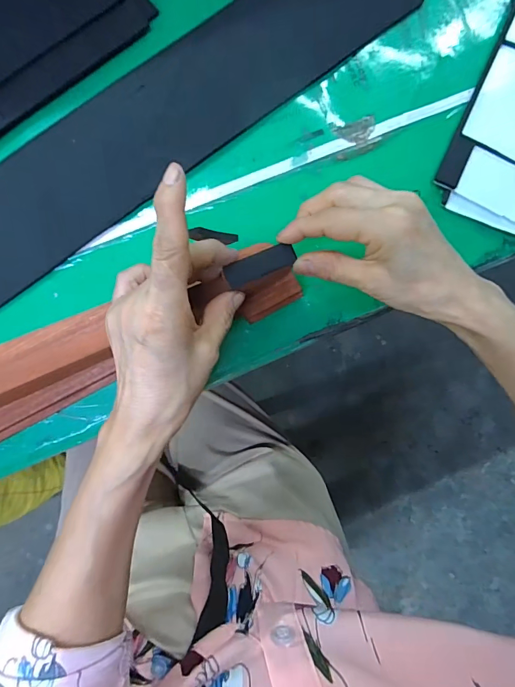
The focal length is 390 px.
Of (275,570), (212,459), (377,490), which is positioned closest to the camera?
(275,570)

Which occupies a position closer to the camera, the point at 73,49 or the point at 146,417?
the point at 146,417

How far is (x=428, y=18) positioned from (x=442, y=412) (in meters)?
0.875

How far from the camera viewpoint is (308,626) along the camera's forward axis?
19.9 centimetres

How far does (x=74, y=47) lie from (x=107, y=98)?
5.5 cm

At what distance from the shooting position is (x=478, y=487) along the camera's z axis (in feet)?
3.291

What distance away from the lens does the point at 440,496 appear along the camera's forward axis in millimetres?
1023

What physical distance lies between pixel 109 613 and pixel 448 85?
1.620 ft

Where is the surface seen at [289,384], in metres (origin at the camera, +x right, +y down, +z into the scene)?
(0.086, 0.110, 1.046)

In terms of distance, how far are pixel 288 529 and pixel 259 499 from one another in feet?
0.138

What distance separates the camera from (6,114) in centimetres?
32.5

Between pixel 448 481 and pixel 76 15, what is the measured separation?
114.8 cm

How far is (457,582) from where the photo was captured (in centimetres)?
103.1

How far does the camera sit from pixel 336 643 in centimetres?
19.0

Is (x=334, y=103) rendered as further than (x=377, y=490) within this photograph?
No

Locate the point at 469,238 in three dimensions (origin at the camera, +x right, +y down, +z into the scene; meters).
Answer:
(0.197, -0.098, 0.359)

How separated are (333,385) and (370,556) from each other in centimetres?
45.3

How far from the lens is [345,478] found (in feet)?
3.265

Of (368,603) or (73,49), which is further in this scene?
(368,603)

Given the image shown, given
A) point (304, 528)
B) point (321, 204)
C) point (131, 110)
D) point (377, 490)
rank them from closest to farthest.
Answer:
1. point (321, 204)
2. point (131, 110)
3. point (304, 528)
4. point (377, 490)

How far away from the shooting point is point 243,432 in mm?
480

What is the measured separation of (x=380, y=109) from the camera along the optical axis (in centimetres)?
35.2

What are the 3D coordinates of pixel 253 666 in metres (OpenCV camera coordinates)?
(-0.002, 0.154, 0.183)
